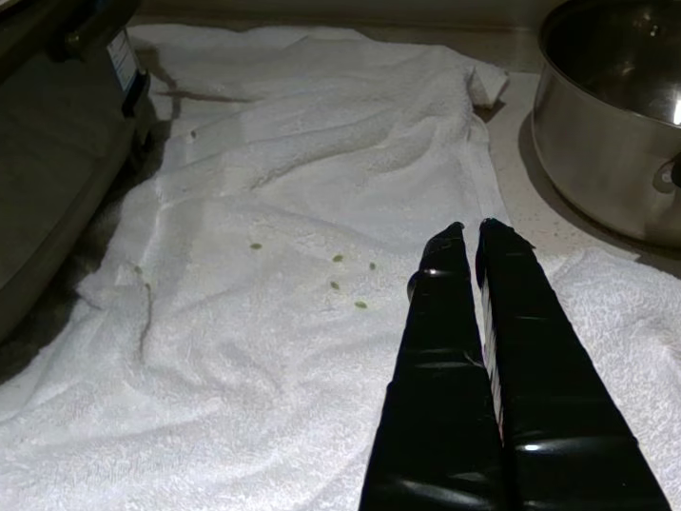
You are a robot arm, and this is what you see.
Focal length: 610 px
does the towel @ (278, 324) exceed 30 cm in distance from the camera Yes
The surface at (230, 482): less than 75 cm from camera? Yes
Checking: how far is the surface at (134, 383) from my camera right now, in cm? I'd estimate 37.8 cm.
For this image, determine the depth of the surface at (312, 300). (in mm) 415 mm from the camera.
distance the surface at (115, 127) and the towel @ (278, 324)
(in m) Just about 0.196 m.
